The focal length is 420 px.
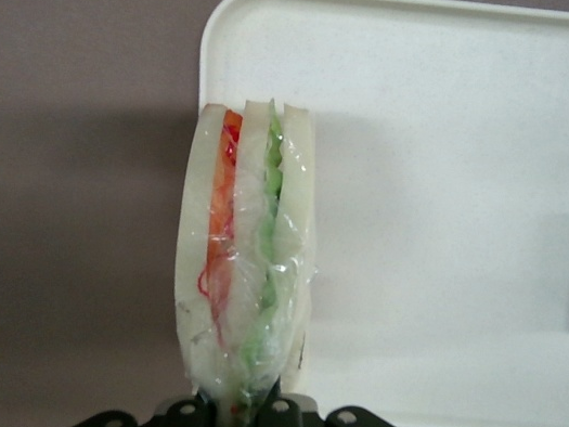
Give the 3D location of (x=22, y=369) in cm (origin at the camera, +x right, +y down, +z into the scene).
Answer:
(-17.2, 10.2, 28.1)

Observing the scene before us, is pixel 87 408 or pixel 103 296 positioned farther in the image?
pixel 87 408

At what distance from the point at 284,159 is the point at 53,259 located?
0.186 meters

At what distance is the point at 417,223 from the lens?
0.239 metres

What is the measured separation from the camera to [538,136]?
22.4 cm

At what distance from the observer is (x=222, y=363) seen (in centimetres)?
12.0

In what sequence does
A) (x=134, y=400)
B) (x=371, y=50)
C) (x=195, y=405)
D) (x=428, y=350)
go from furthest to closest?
(x=134, y=400)
(x=428, y=350)
(x=371, y=50)
(x=195, y=405)

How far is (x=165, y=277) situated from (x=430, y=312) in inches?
6.45

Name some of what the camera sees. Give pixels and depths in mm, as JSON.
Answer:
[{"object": "tray", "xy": [470, 166], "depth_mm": 229}, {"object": "wrapped sandwich", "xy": [243, 263], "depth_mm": 127}]

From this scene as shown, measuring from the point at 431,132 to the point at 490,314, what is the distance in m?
0.120

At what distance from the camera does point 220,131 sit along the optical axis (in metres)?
0.151

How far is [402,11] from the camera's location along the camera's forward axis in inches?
8.27

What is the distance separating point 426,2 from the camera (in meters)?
0.208

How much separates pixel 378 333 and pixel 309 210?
0.153 meters

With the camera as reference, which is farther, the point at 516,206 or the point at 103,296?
the point at 103,296

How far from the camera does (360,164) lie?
23.1 cm

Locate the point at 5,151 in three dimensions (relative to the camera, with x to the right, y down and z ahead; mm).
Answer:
(-156, -35, 240)

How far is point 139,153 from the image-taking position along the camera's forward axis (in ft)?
0.779
